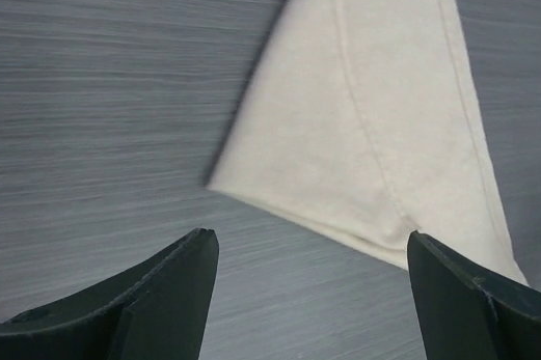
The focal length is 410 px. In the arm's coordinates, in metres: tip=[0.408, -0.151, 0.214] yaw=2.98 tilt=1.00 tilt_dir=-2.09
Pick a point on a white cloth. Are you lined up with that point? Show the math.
White cloth: pixel (357, 140)
Going straight down, the gripper lands at: (193, 216)
Gap right in the image: about 0.152 m
Gap up in the image: about 0.069 m
Image right, in the arm's axes = (cos(yaw), sin(yaw)) = (cos(2.98), sin(2.98)) = (-0.987, 0.161)
Image up, in the arm's axes = (-sin(yaw), cos(yaw)) = (-0.161, -0.987)
Move = gap right * image right + gap up * image up = 0.152 * (-0.987, 0.161) + 0.069 * (-0.161, -0.987) = (-0.161, -0.044) m
Goal = tip + move = (0.408, -0.151) + (-0.161, -0.044) = (0.247, -0.195) m
Distance to move = sqrt((-0.161)^2 + (-0.044)^2) = 0.167 m
Lined up (within 0.02 m)? 0.167 >= 0.02, so no
